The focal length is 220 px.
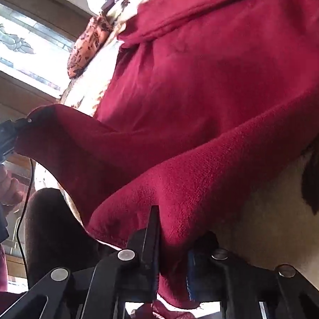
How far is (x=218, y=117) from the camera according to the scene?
153mm

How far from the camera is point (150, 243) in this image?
87mm

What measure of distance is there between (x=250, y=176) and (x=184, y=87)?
0.400 ft

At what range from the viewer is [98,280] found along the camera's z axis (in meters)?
0.07

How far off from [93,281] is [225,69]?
172mm

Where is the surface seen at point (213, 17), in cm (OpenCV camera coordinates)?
(6.4, -17.3, 21.9)

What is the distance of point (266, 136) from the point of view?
0.313ft

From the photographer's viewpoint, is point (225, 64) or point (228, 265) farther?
point (225, 64)

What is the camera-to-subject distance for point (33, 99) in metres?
0.99

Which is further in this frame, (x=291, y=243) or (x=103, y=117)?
(x=103, y=117)

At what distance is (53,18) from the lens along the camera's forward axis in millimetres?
974

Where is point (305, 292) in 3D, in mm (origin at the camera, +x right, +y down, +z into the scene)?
(50, 46, 52)

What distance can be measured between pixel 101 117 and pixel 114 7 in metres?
0.64

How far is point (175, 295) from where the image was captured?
0.305 feet

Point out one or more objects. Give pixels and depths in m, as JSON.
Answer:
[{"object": "red garment", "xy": [218, 66], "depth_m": 0.171}]

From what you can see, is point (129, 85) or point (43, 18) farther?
point (43, 18)

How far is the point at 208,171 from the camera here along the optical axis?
0.327 feet

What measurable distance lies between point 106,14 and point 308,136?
93.2cm
